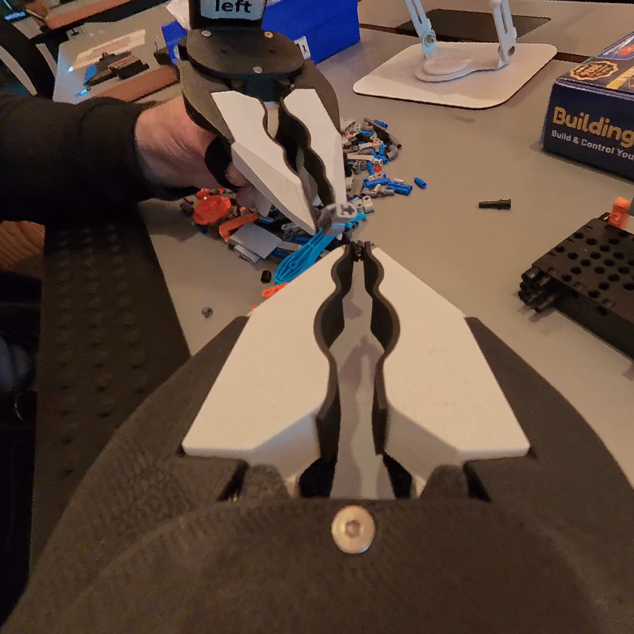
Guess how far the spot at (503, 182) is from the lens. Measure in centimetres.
27.6 cm

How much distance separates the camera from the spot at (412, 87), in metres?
0.421 m

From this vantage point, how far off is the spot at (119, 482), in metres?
0.066 m

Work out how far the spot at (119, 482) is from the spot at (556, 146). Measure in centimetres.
35.3 cm

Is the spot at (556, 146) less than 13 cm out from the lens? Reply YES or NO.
NO

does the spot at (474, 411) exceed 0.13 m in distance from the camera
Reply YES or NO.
NO

